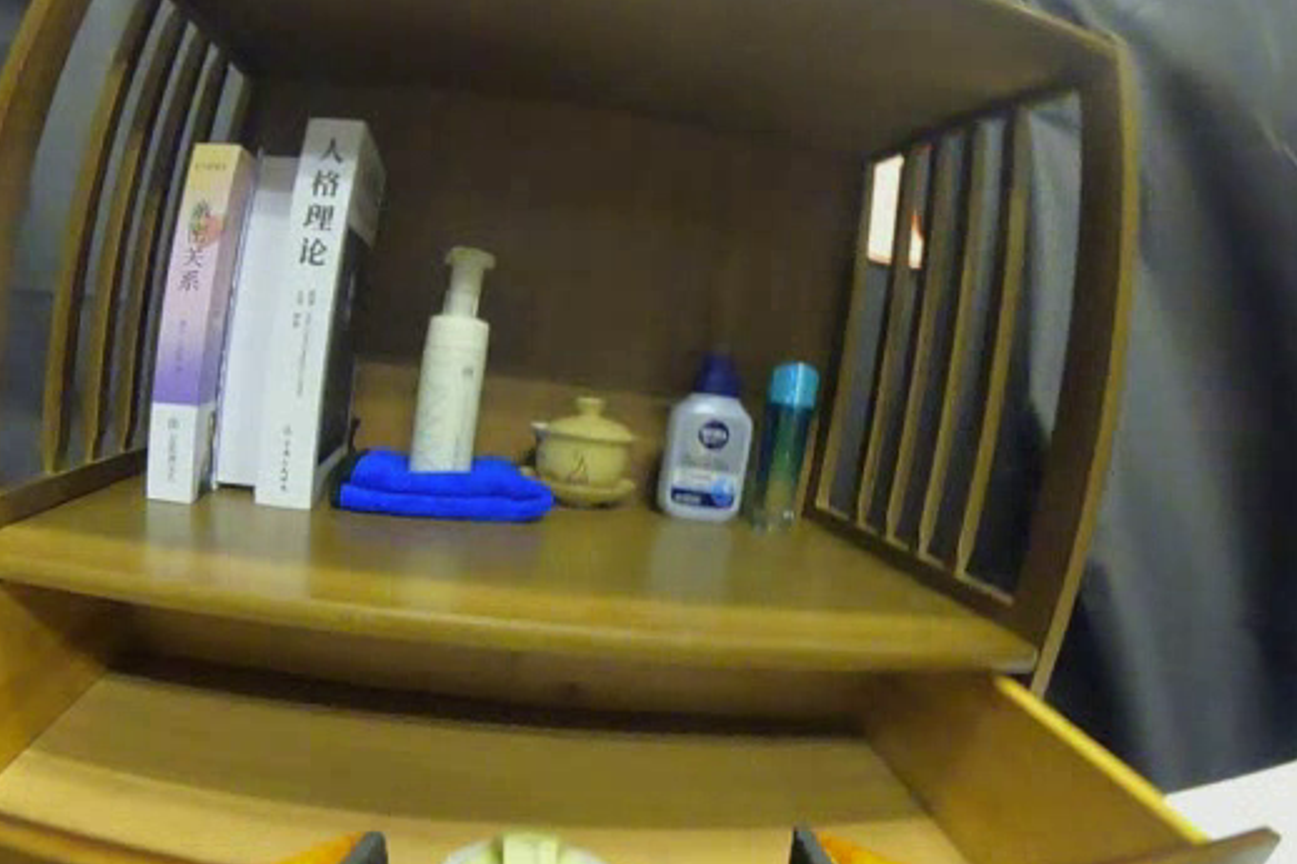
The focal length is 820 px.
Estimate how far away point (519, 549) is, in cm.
44.4
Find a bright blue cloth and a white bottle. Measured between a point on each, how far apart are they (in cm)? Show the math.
Bright blue cloth: at (484, 494), depth ≈ 50.2 cm
White bottle: at (451, 336), depth ≈ 52.7 cm
Difference in the image plane ≈ 12.5 cm
Depth difference = 52.7 - 50.2 = 2.5 cm
Straight-line distance = √(difference in the image plane² + depth difference²) = √(12.5² + 2.5²) = 12.7 cm
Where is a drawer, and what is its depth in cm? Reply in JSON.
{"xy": [18, 775], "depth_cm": 29.8}
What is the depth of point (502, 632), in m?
0.33
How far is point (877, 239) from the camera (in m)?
0.63
